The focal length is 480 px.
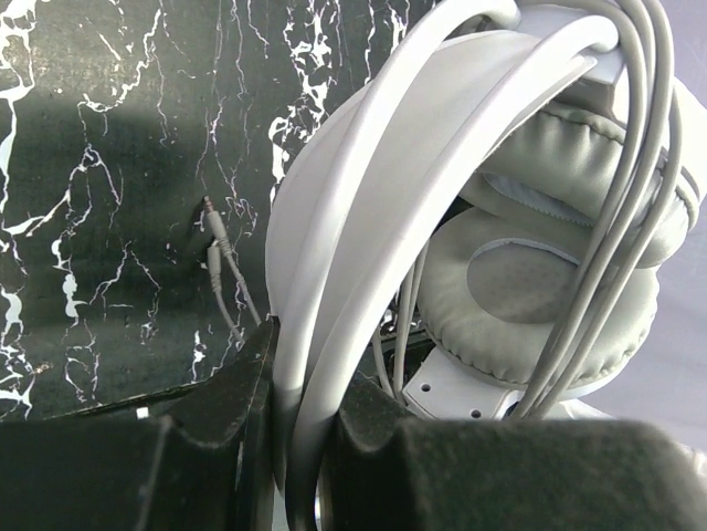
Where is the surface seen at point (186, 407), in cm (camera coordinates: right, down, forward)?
(-2.9, 2.4, 7.9)

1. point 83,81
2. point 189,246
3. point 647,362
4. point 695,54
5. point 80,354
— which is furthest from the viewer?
point 647,362

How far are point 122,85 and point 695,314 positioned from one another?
0.750m

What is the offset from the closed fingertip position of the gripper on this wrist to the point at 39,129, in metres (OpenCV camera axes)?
(-0.162, -0.097, 0.107)

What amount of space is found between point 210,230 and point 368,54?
0.724 ft

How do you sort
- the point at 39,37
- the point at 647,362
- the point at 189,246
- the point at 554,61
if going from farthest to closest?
the point at 647,362
the point at 189,246
the point at 39,37
the point at 554,61

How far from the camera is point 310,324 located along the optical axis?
9.4 cm

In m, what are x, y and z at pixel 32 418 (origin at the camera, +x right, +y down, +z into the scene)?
(-0.208, 0.099, 0.286)

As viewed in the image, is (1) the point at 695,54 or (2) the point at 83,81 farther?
(1) the point at 695,54

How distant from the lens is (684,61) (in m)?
0.682

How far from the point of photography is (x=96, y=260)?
296mm

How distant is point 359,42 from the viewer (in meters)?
0.426

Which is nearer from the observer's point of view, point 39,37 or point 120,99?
point 39,37

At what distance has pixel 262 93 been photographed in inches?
14.27

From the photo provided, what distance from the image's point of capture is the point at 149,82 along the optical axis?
297 millimetres

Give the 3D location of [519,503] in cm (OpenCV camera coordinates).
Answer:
(1.0, 1.5, 3.1)

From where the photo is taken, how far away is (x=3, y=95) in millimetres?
239

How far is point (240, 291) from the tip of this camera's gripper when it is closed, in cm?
25.3

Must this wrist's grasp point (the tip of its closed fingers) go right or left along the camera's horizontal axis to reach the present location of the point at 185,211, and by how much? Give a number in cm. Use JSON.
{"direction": "left", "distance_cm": 10.4}

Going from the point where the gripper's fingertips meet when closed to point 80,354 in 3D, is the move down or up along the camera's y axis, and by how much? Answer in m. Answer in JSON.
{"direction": "down", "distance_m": 0.041}

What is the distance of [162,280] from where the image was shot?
0.334m

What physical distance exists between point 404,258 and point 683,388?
0.786 metres

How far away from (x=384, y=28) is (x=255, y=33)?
14.8cm

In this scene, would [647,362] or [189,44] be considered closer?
[189,44]

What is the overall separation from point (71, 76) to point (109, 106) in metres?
0.027

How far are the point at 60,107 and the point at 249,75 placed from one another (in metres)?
0.138

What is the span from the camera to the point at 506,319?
225mm
